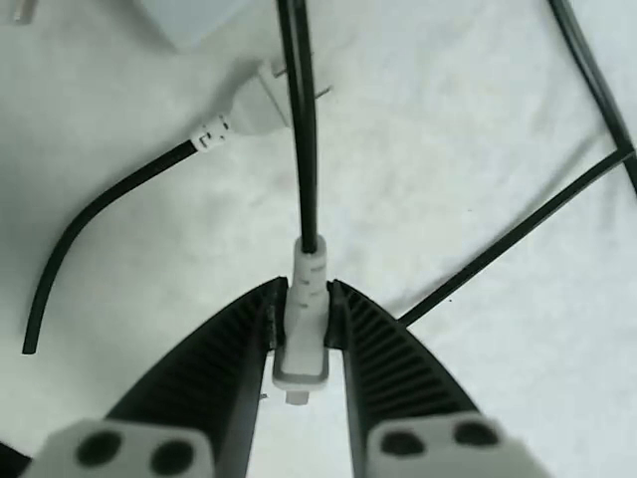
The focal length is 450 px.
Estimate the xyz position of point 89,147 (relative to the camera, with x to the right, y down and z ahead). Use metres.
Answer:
(-0.084, -0.032, 0.171)

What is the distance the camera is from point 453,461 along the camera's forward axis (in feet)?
0.227

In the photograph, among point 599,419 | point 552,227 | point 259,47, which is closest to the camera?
point 259,47

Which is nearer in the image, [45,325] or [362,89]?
[362,89]

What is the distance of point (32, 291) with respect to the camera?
0.640 feet

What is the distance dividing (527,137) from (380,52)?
6.4 cm

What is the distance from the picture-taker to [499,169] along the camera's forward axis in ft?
0.571

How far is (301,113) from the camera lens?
97 mm

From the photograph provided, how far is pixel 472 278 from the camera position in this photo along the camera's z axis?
193mm

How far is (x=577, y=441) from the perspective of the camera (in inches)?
9.04

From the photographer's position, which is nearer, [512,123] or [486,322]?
[512,123]

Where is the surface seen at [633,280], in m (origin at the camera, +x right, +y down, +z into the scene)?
(0.138, 0.021, 0.195)

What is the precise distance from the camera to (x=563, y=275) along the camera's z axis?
0.193 m

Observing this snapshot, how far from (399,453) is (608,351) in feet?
0.604

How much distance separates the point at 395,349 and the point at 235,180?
100 mm

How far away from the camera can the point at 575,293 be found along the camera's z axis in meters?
0.196

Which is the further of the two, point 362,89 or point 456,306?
point 456,306

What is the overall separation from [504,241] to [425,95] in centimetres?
6.9

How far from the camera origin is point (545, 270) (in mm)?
192

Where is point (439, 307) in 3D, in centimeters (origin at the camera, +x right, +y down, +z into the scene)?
(5.6, 3.3, 19.9)

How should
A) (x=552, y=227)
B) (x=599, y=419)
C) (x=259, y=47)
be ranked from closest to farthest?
(x=259, y=47), (x=552, y=227), (x=599, y=419)

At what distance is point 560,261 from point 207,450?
0.170 meters

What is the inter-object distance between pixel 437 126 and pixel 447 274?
6.3cm
